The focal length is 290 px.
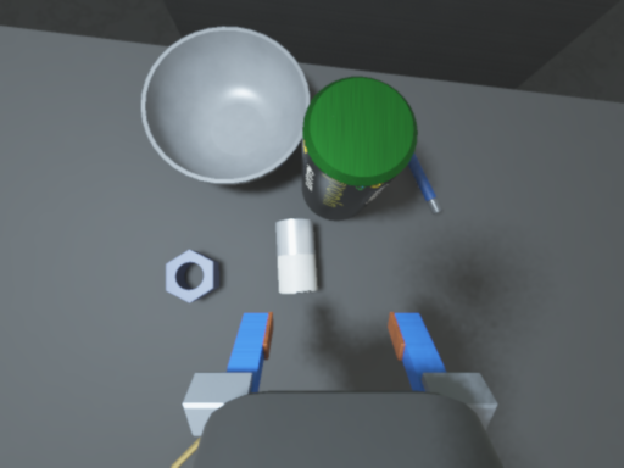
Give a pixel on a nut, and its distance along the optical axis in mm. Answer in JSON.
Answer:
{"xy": [179, 278], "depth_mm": 255}

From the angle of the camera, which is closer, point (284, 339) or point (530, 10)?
point (284, 339)

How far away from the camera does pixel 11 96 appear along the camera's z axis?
28.0 centimetres

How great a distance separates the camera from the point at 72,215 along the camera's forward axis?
26.9cm

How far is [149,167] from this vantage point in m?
0.277

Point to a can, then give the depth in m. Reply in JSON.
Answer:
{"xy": [354, 145], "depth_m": 0.159}

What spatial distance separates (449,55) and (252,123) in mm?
614

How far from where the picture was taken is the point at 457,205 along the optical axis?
0.285 meters

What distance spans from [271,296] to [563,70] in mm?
1775

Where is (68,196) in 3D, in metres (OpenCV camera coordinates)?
(-0.227, -0.035, 0.271)

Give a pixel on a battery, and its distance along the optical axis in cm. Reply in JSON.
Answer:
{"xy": [296, 256], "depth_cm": 23.9}

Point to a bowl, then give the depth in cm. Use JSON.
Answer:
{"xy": [224, 105], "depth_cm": 28.4}

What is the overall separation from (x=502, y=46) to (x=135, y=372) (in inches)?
33.80

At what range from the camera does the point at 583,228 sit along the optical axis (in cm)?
28.7

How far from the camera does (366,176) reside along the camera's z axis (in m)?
0.157

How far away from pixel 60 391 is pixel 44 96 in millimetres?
274

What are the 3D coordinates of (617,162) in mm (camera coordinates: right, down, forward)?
(313, -73, 297)

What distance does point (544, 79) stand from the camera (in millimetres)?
1310

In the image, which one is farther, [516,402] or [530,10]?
[530,10]

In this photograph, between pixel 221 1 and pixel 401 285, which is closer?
pixel 401 285

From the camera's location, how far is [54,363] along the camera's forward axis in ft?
0.827
